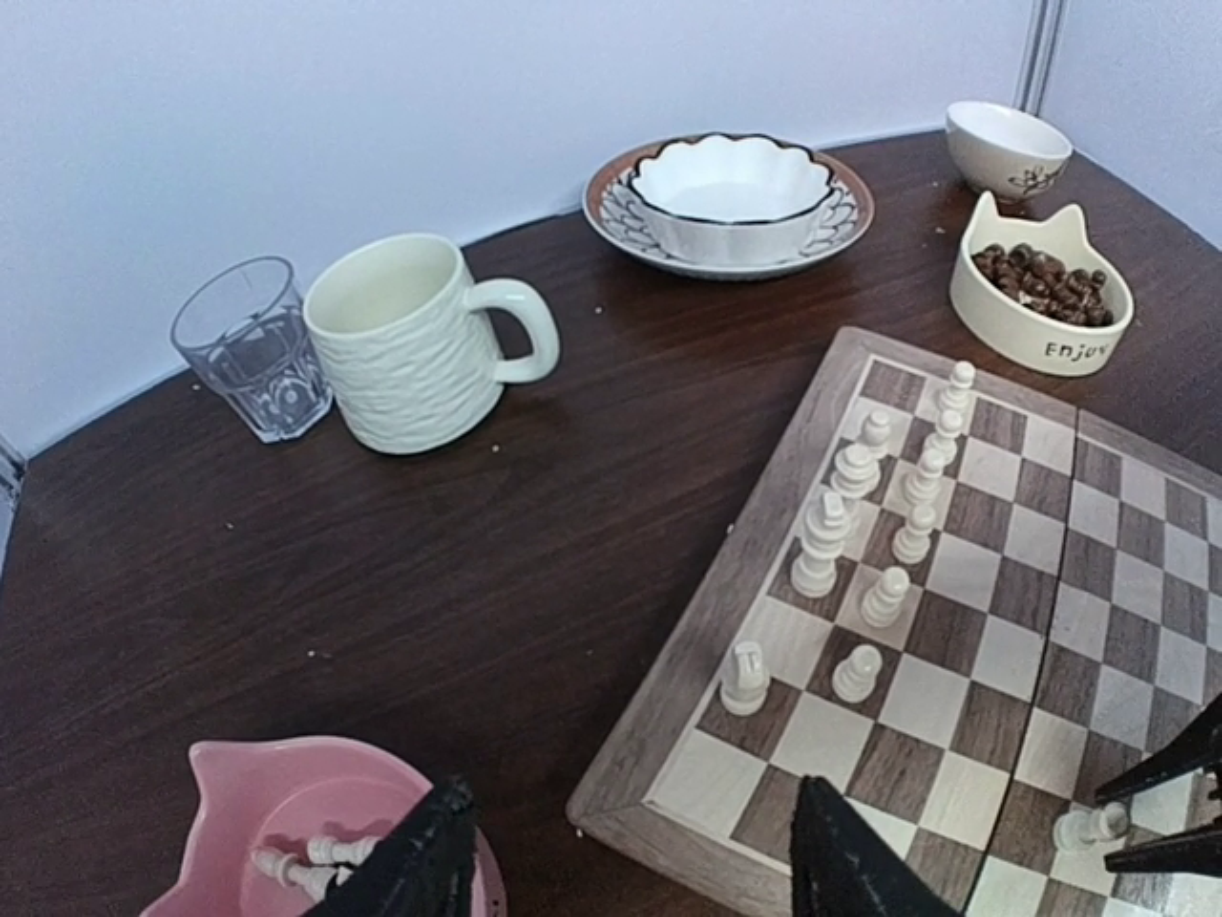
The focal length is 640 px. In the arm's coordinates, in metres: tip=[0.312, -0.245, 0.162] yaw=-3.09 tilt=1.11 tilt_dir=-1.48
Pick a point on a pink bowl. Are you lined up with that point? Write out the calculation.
Pink bowl: at (231, 814)
Where the gripper would land if it went straight down: (662, 869)
Gap right in the image: about -0.171 m
Gap up in the image: about 0.003 m
Image right, in the arm's axes = (cos(yaw), sin(yaw)) = (cos(-3.09), sin(-3.09)) = (-0.999, -0.052)
Image up, in the arm's axes = (-sin(yaw), cos(yaw)) = (0.052, -0.999)
Move = gap right * image right + gap up * image up = -0.171 * (-0.999, -0.052) + 0.003 * (0.052, -0.999) = (0.171, 0.006) m
Goal = tip + move = (0.312, -0.245) + (0.171, 0.006) = (0.483, -0.239) m
Distance to move = sqrt(0.171^2 + 0.006^2) = 0.171 m
Lined up (within 0.02 m)? 0.171 >= 0.02, so no
